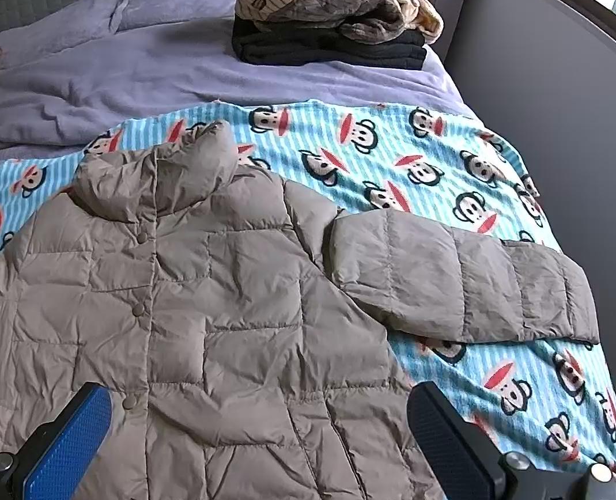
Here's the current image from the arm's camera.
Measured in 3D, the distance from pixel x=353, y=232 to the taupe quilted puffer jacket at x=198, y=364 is 23 centimetres.
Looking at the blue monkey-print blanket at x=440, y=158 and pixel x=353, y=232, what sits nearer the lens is pixel x=353, y=232.
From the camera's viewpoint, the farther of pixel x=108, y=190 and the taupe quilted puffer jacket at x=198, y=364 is pixel x=108, y=190.
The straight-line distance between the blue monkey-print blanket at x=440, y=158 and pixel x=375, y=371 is 39 centimetres.
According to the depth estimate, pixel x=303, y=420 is 30 centimetres from the camera.
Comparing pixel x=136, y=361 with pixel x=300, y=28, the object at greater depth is pixel x=300, y=28.
